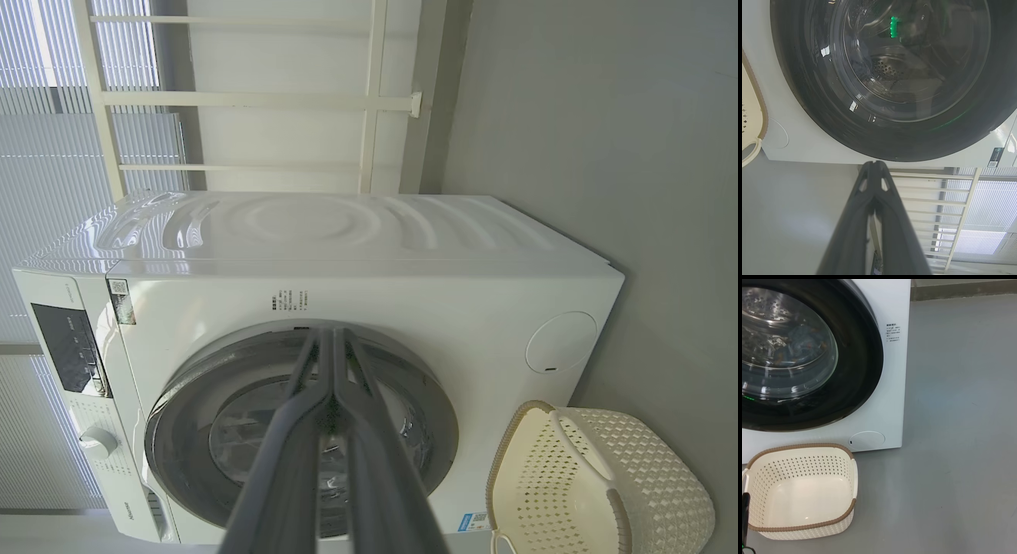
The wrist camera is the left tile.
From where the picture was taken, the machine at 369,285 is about 470 millimetres away.
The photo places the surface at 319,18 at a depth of 1042 millimetres.
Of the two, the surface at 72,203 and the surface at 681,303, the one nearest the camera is the surface at 681,303.
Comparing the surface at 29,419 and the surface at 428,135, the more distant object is the surface at 29,419.
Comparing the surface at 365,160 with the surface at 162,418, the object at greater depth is the surface at 365,160.
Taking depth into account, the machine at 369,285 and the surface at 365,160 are 821 millimetres apart.
